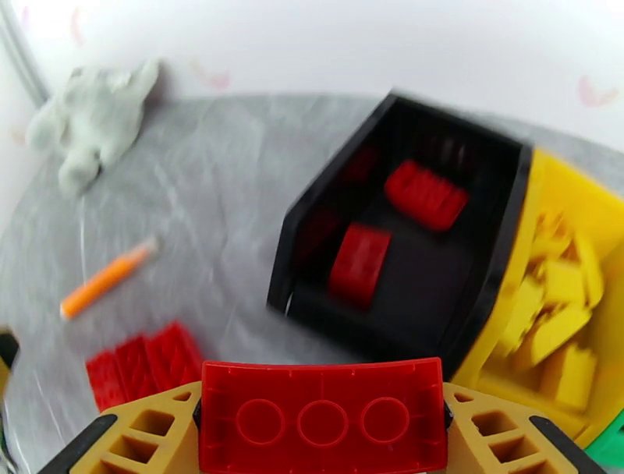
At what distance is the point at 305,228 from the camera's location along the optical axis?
0.19 m

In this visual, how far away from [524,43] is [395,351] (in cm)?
32.4

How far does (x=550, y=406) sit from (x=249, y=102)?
0.43 meters

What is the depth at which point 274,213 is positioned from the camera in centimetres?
28.2

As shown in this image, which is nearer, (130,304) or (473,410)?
(473,410)

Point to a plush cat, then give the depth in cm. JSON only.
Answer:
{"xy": [90, 124], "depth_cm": 30.2}

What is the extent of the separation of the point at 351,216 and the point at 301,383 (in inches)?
7.09

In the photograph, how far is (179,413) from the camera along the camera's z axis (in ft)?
0.23

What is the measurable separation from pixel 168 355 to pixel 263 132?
24.6 centimetres

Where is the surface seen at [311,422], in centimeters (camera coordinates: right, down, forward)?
(-0.2, 4.4, 7.0)

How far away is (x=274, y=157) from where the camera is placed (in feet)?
1.05

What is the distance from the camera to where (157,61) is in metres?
0.34

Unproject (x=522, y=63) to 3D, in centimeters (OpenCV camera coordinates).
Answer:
(21.9, -18.9, 26.0)

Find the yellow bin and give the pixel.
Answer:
(547, 188)

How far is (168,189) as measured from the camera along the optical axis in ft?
1.04

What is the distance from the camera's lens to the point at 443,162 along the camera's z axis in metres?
0.25

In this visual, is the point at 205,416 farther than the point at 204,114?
No

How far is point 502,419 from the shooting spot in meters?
0.06

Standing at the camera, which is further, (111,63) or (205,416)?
(111,63)
